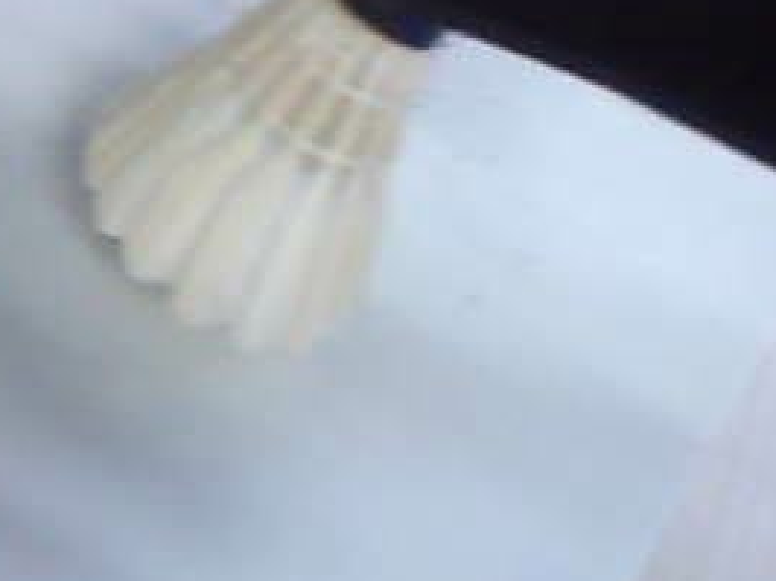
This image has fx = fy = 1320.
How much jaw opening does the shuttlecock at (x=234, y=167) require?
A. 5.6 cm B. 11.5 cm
A
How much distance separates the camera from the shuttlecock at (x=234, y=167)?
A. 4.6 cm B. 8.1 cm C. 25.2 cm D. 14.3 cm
C
